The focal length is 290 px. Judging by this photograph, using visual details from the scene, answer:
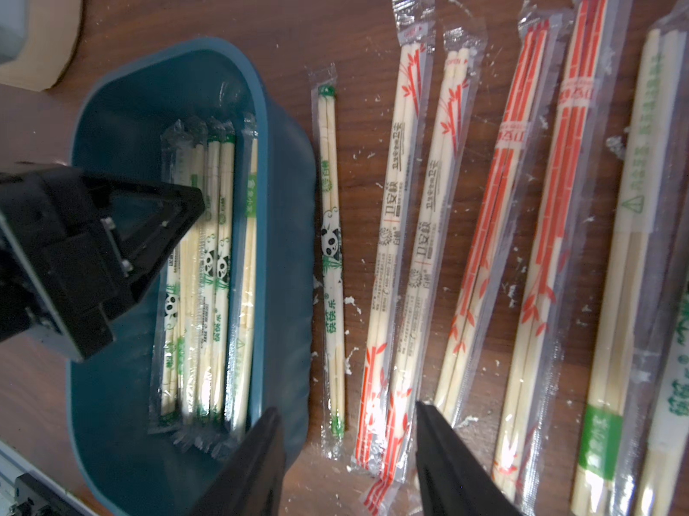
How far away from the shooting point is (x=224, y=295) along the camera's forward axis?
211 mm

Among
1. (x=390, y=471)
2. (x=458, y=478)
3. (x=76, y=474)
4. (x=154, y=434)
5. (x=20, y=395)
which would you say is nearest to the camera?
(x=458, y=478)

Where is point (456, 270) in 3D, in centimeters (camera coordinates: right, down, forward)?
(6.1, 0.6, 16.2)

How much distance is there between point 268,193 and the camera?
5.21 inches

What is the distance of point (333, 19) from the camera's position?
0.200 meters

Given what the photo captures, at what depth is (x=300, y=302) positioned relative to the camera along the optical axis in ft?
0.565

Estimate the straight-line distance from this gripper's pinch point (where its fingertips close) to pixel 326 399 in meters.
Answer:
0.103

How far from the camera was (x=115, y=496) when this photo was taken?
0.559ft

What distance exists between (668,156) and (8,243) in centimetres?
26.1

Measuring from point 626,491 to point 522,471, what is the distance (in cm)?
3.9

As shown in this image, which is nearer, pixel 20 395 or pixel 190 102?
pixel 190 102

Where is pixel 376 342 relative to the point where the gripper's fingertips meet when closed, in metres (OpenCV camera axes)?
(0.017, -0.005, 0.081)

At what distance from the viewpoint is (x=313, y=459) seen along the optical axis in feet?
0.627

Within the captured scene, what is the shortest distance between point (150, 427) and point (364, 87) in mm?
281

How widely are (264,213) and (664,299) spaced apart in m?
0.175

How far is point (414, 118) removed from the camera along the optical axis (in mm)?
168

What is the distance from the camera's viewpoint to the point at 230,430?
21.1 cm

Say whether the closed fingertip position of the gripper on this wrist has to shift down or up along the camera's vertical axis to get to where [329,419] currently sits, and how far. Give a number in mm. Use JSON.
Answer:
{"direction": "down", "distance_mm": 46}

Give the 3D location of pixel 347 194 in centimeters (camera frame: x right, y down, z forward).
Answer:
(0.2, -3.8, 18.9)

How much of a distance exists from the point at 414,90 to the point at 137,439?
0.954 feet

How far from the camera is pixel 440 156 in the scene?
0.162m

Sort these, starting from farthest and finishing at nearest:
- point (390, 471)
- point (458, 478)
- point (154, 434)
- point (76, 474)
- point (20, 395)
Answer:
point (20, 395)
point (76, 474)
point (154, 434)
point (390, 471)
point (458, 478)

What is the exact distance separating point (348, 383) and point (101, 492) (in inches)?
6.38

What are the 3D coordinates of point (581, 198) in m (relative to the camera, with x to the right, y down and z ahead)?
(0.111, -0.026, 0.141)

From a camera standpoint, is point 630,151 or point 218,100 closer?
point 630,151

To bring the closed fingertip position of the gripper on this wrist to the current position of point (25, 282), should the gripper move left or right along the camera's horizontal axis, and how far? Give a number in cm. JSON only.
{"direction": "left", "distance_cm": 12.3}

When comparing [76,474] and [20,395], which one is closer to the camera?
[76,474]
